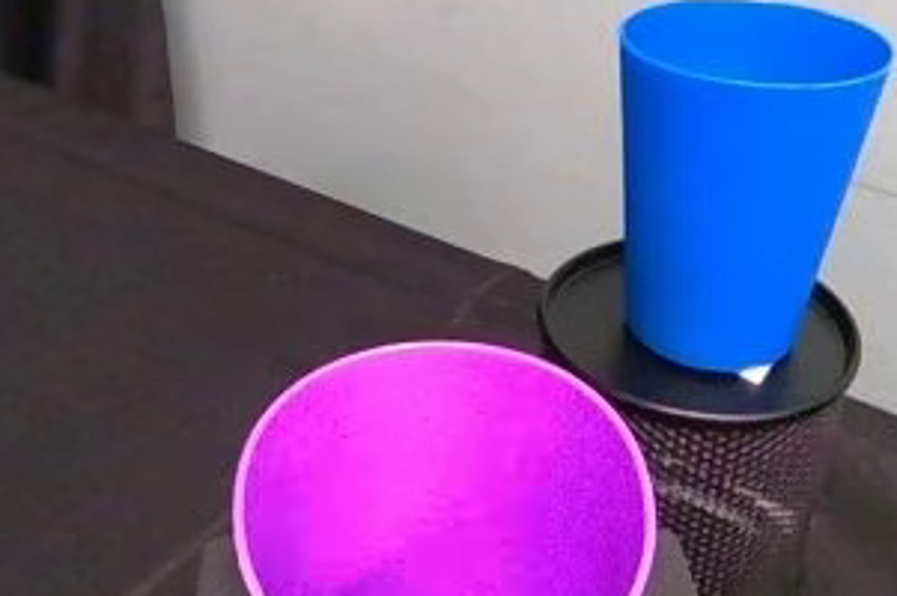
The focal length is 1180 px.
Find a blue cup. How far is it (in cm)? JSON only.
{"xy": [752, 96], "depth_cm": 25.3}
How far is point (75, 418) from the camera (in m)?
0.432
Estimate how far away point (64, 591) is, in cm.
35.9
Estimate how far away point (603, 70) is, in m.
0.762
